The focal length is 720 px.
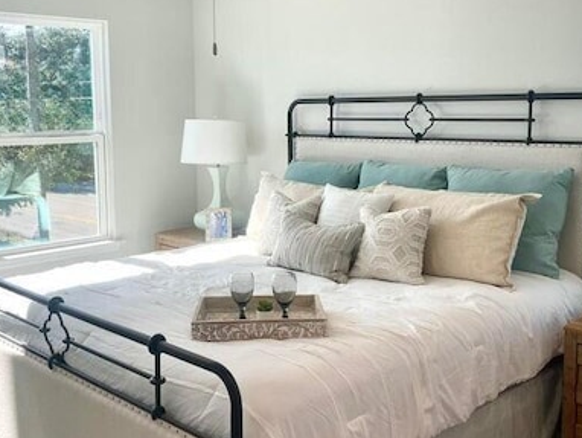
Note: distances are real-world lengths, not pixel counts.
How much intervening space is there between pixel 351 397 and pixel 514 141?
199cm

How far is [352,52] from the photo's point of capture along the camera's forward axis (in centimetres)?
434

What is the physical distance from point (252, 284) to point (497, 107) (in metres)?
1.89

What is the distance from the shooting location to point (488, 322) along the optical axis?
274 centimetres

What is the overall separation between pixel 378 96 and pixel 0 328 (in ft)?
7.91

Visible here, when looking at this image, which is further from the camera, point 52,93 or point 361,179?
point 52,93

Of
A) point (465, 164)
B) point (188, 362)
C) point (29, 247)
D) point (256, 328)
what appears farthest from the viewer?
point (29, 247)

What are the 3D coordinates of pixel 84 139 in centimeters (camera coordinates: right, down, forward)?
(-142, -54, 491)

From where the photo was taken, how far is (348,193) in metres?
3.59

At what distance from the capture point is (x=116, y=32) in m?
4.90

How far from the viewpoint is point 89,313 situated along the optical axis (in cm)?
263

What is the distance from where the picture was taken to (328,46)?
447cm

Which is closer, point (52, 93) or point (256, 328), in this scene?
point (256, 328)

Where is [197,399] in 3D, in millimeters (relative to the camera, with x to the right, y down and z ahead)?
(-268, 511, 2070)

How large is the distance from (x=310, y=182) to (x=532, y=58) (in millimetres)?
1340

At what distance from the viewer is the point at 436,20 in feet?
12.8

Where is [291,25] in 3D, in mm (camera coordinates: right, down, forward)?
(4, -1253, 4659)

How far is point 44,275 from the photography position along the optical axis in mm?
3239

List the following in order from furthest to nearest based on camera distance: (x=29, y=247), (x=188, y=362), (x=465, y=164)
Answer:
(x=29, y=247) > (x=465, y=164) > (x=188, y=362)

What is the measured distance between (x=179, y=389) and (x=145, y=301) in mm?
752

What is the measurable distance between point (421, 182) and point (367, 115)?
0.77 m

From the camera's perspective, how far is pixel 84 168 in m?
4.96
